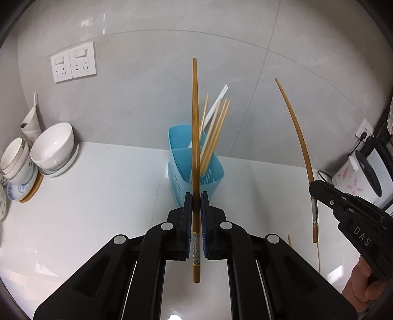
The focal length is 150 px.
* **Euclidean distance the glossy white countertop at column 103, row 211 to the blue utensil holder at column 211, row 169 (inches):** 10.9
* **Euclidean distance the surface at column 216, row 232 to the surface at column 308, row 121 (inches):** 18.0
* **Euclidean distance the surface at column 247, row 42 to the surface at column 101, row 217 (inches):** 19.9
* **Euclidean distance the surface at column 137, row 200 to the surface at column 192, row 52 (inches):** 14.1
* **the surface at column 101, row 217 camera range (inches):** 11.6
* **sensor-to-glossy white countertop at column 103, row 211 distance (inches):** 12.0
